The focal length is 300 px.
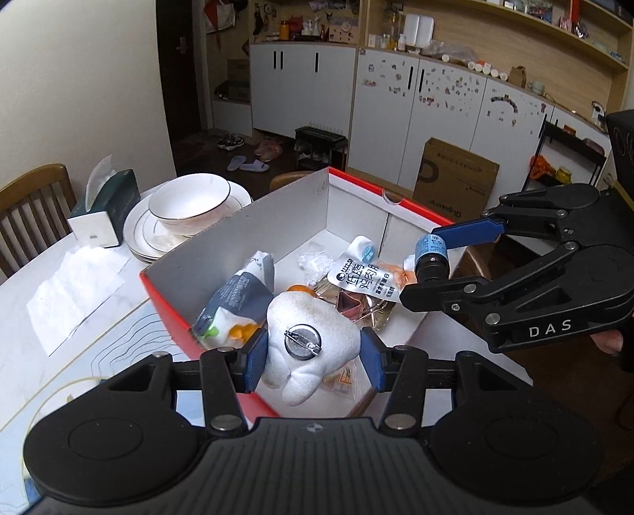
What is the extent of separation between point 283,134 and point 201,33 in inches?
56.26

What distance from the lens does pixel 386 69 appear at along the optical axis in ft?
4.93

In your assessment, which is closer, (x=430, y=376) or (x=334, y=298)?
(x=430, y=376)

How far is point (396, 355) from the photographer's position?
106mm

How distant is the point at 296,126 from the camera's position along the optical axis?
7.149 feet

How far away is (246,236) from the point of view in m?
0.34

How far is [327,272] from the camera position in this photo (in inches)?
14.34

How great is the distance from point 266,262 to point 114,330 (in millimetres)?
224

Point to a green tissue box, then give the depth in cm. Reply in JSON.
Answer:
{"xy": [107, 210], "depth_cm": 37.9}

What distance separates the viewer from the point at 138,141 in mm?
1023

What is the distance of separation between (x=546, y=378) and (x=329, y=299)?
135.9 cm

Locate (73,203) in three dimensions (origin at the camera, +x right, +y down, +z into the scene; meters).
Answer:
(-0.867, -0.219, 0.796)

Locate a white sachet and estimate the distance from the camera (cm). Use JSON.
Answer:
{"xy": [361, 277], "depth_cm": 32.5}

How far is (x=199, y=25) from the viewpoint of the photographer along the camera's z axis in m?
2.01

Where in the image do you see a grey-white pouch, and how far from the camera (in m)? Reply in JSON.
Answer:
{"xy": [238, 301], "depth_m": 0.267}

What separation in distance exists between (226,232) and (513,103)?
166.8 centimetres

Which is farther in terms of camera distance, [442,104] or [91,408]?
[442,104]

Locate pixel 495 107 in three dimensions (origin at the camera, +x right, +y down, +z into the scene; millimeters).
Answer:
(996, -861, 1242)

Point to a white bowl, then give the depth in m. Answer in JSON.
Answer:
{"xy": [190, 198], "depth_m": 0.402}

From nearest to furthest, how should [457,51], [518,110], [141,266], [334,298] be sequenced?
[334,298] < [141,266] < [518,110] < [457,51]

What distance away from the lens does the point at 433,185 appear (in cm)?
160.2
